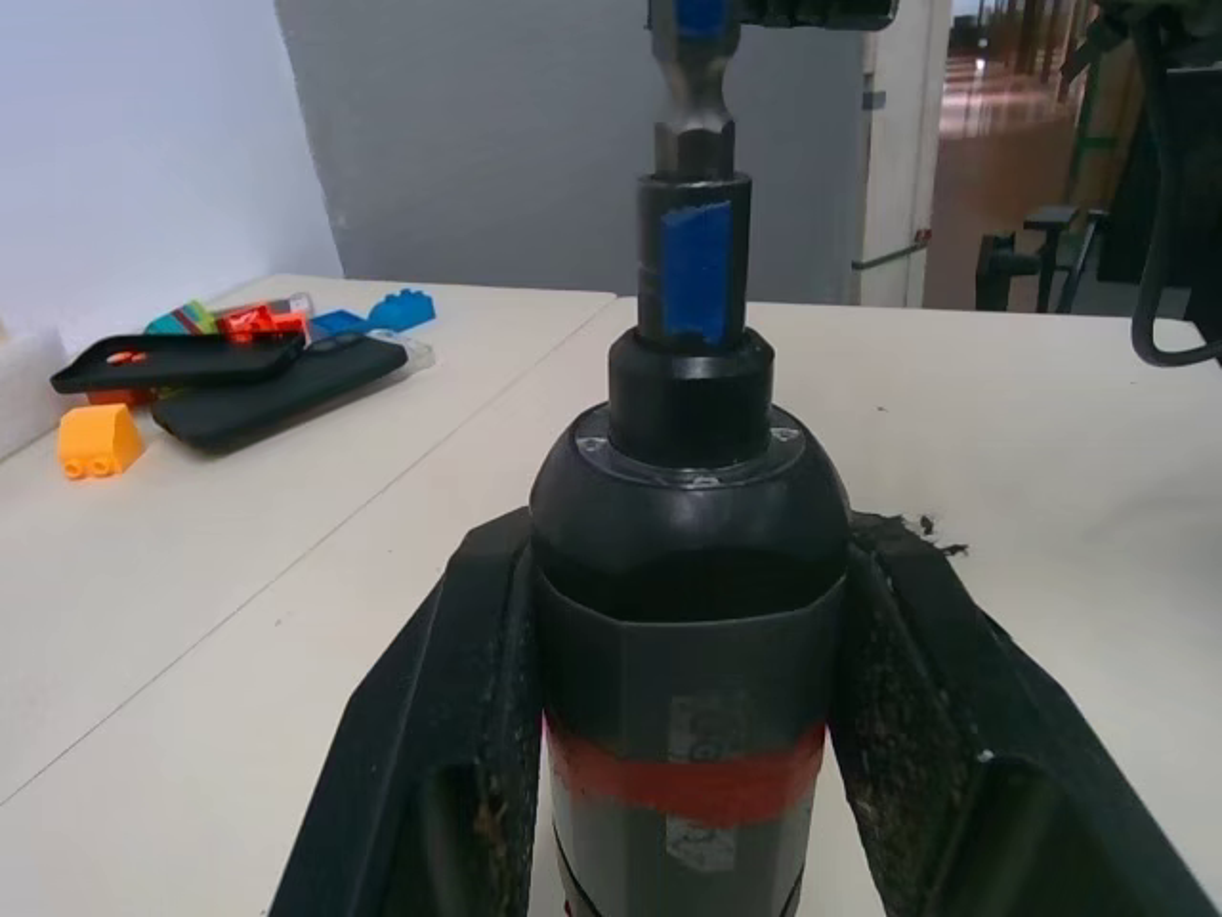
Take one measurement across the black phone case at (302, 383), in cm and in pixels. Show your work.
Physical size ≈ 15.2 cm
Endpoints: (172, 434), (402, 346)
Size in pixels = √((402 - 172)² + (434 - 346)²) = 246 px
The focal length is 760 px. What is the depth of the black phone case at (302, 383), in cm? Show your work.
Depth = focal length · physical size / size in pixels = 760 · 15.2 / 246 = 47.0 cm
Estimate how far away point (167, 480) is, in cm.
42.4
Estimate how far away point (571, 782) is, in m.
0.085
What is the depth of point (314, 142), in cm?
79.3
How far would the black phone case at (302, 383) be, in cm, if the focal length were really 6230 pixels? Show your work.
Depth = focal length · physical size / size in pixels = 6230 · 15.2 / 246 = 384.9 cm
